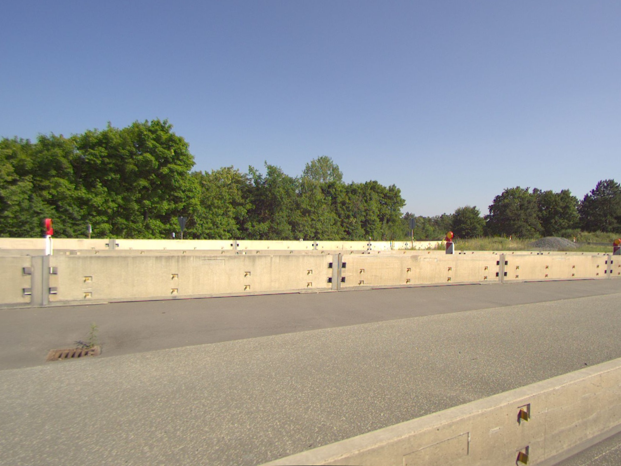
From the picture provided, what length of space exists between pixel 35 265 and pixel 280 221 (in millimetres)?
29163

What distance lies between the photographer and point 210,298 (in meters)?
7.64

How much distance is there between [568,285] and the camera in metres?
11.0

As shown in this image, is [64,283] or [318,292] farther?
[318,292]

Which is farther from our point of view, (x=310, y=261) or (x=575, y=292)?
(x=575, y=292)

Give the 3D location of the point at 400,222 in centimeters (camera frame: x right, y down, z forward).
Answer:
(1701, -193, 7159)

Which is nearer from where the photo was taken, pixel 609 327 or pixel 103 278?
pixel 609 327

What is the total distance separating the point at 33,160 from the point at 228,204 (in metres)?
14.2

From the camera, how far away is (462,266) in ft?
36.7

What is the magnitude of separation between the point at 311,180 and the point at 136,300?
4294cm

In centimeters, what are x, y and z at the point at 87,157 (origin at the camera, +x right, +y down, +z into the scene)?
(-1449, -472, 2530)

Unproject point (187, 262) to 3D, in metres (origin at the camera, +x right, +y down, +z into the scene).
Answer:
(-2.49, 0.58, 7.82)

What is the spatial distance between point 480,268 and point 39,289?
36.2ft

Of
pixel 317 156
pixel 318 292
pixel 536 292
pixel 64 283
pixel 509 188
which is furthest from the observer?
pixel 509 188

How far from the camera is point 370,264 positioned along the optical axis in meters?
9.73

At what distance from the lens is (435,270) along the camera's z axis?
10.8 metres

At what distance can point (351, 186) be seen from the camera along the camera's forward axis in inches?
2132

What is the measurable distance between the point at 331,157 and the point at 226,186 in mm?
25736

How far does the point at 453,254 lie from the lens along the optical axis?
11.0 m

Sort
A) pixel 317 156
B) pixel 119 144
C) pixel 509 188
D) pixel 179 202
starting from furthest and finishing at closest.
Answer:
1. pixel 509 188
2. pixel 317 156
3. pixel 179 202
4. pixel 119 144

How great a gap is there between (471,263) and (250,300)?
7072 millimetres

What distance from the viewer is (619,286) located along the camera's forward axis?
11134mm

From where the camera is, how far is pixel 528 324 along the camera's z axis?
6.25 metres
